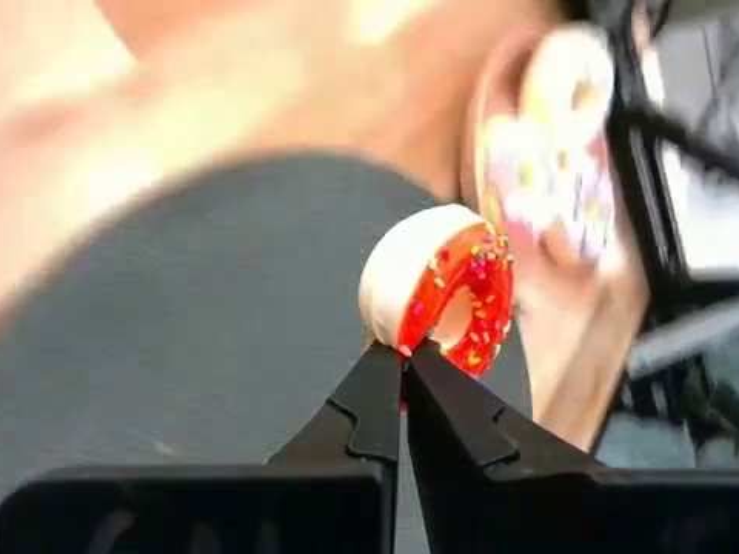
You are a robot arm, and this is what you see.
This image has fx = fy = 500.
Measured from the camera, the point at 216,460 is 21 centimetres away.
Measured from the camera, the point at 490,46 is 34 centimetres away.
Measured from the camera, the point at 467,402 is 7 centimetres away.
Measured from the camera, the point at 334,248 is 25 centimetres away.
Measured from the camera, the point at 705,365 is 66 centimetres away.
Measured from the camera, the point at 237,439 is 21 centimetres away.
